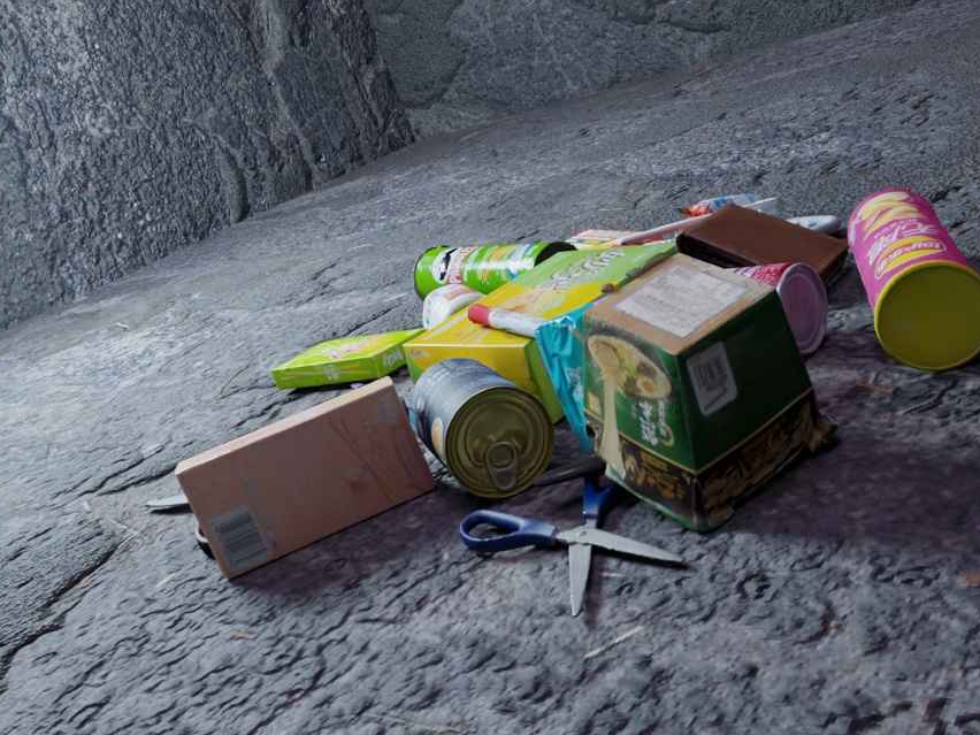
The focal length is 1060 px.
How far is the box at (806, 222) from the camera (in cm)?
102.6
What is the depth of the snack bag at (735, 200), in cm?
107.5
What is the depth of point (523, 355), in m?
0.855
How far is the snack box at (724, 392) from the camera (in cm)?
60.3
